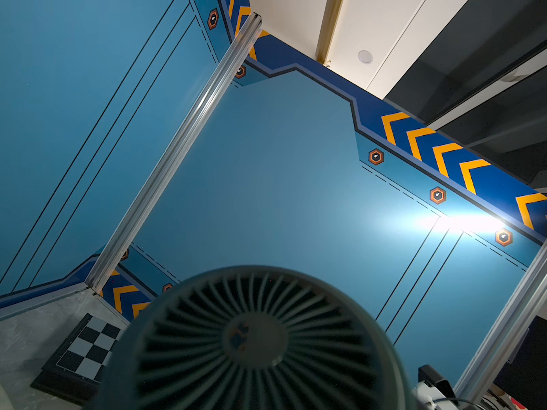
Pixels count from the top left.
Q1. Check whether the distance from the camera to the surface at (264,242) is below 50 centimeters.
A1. no

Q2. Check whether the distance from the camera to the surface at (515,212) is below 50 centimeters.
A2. no

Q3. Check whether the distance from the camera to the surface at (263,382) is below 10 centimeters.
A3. yes

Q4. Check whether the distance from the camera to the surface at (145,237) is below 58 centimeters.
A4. no

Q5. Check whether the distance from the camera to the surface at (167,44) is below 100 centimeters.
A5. yes

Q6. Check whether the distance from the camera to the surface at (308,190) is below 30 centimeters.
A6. no

